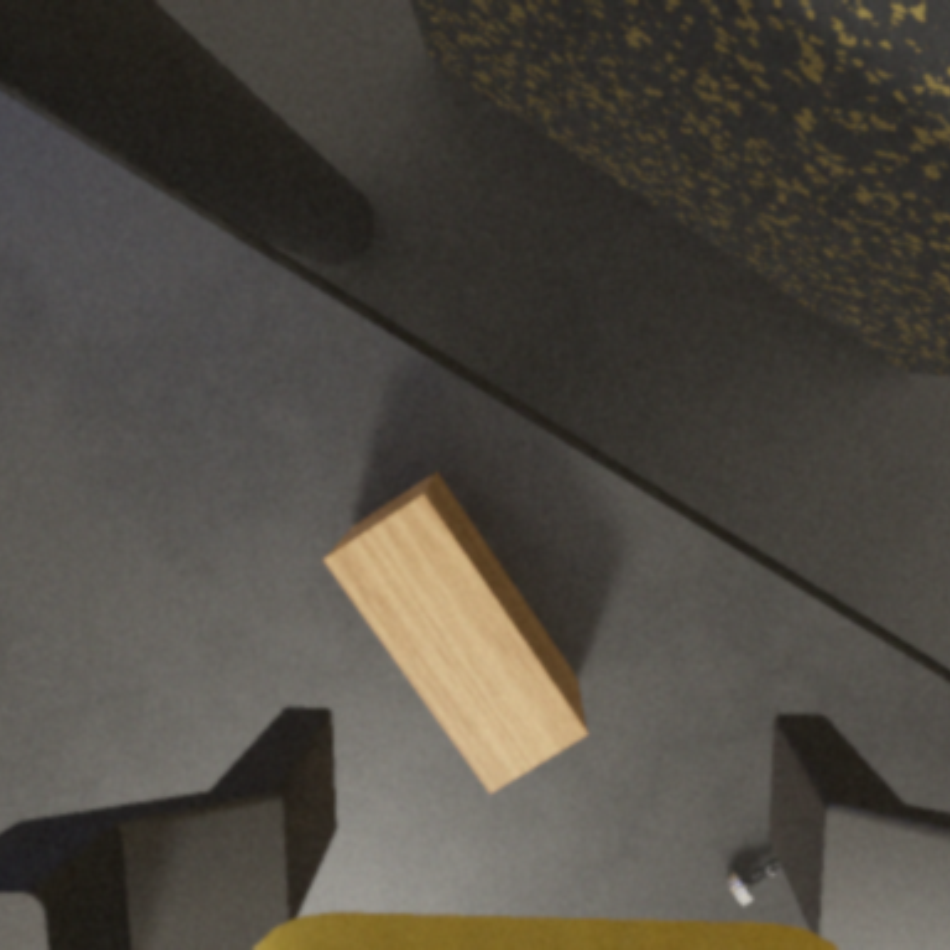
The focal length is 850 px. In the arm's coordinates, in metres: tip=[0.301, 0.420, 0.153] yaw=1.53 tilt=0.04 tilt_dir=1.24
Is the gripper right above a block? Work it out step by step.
Block: at (461, 632)
Where the gripper would land: (534, 561)
Error right in the picture ≈ -0.020 m
Error up in the picture ≈ -0.009 m
Picture right, in the arm's axes = (cos(yaw), sin(yaw)) = (cos(1.53), sin(1.53)) = (0.041, 0.999)
Picture up, in the arm's axes = (-sin(yaw), cos(yaw)) = (-0.999, 0.041)
Move = error right · picture right + error up · picture up = -0.020 · (0.041, 0.999) + (-0.009) · (-0.999, 0.041) = (0.008, -0.020) m
Target = tip + move = (0.301, 0.420) + (0.008, -0.020) = (0.309, 0.400) m
Distance to move = √(0.008² + (-0.020)²) = 0.022 m
Lined up (within 0.02 m)? 0.022 ≥ 0.02, so no
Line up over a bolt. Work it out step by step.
Bolt: at (750, 879)
Where the gripper would land: (534, 561)
Error right in the picture ≈ 0.069 m
Error up in the picture ≈ -0.102 m
Picture right, in the arm's axes = (cos(yaw), sin(yaw)) = (cos(1.53), sin(1.53)) = (0.041, 0.999)
Picture up, in the arm's axes = (-sin(yaw), cos(yaw)) = (-0.999, 0.041)
Move = error right · picture right + error up · picture up = 0.069 · (0.041, 0.999) + (-0.102) · (-0.999, 0.041) = (0.105, 0.065) m
Target = tip + move = (0.301, 0.420) + (0.105, 0.065) = (0.406, 0.485) m
Distance to move = √(0.105² + 0.065²) = 0.123 m
Lined up before the move (within 0.02 m)? 0.123 ≥ 0.02, so no
